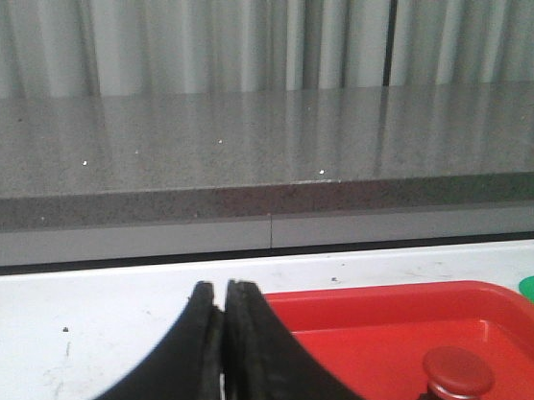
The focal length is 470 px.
For the red button to be centred across the width of the image, it must move to the left.
With the camera unmoved, the horizontal direction the red tray seen at (369, 335) must move in to be centred is left.
the red tray seen at (369, 335) is the destination; in depth from the camera, the red button goes farther
